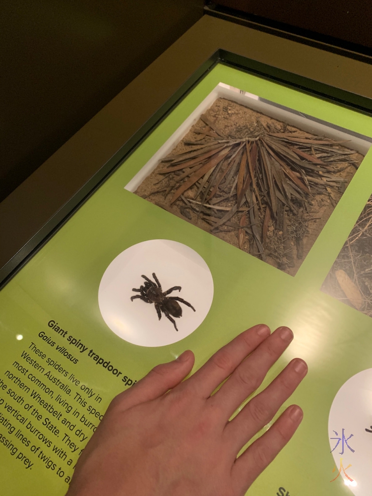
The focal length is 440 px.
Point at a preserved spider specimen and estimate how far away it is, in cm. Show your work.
Position in the image: (161, 298)
Edges: (141, 285), (194, 311)
Apparent size = sqrt((194 - 141)^2 + (311 - 285)^2) = 59 px
Real size: about 5.0 cm
Depth = focal length * real size / apparent size = 440 * 5.0 / 59 = 37.3 cm
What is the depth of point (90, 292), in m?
0.389
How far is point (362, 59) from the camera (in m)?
0.496
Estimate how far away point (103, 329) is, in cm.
37.2
